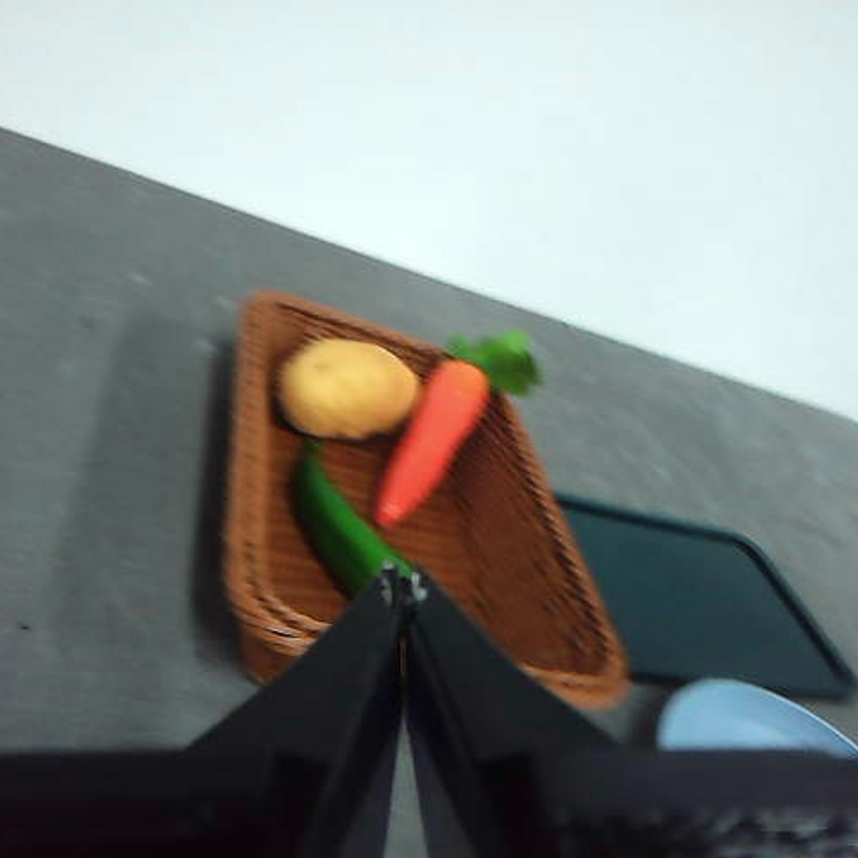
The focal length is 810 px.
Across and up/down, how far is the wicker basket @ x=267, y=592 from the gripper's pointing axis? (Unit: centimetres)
left 5.4 and down 9.9
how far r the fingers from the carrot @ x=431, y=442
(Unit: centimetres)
36.0
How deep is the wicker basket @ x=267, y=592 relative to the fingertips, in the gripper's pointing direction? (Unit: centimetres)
16.9
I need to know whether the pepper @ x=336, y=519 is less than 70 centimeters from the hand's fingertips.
Yes
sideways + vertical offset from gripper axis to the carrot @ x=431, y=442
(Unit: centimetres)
right 1.6 and down 10.5
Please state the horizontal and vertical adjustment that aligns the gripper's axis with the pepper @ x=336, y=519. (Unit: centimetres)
left 3.4 and down 11.5
